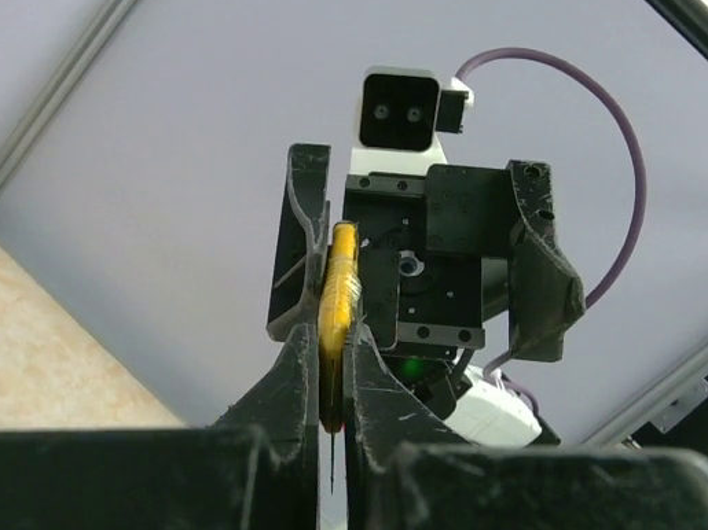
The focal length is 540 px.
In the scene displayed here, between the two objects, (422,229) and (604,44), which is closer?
(422,229)

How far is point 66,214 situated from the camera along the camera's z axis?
36.05 inches

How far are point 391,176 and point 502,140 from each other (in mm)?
568

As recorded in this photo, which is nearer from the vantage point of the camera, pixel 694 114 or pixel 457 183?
pixel 457 183

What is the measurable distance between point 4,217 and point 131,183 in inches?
10.09

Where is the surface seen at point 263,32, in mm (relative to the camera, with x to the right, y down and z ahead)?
(-141, -361, 826)

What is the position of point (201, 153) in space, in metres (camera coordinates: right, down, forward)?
(-0.251, -0.184, 0.871)

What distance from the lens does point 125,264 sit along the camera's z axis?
36.16 inches

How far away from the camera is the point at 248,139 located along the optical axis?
33.81 inches

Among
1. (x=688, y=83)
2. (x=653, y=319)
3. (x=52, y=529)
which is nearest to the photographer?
(x=52, y=529)

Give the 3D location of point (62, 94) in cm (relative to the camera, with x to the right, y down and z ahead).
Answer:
(-48.2, -28.3, 86.2)

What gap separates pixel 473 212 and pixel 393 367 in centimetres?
13.7

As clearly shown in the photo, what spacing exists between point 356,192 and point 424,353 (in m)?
0.092

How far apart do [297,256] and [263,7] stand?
69.4cm

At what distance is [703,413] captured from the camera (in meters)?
0.952

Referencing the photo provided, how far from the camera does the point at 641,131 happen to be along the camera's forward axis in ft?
2.577

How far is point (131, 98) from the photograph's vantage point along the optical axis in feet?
2.845

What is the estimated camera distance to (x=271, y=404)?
8.8cm

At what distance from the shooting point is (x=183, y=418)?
91.0cm

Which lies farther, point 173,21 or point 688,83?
point 173,21

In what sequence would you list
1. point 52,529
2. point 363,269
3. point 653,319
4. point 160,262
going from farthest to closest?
1. point 160,262
2. point 653,319
3. point 363,269
4. point 52,529

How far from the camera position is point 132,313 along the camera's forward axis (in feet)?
3.056

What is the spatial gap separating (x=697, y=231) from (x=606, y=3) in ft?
1.159
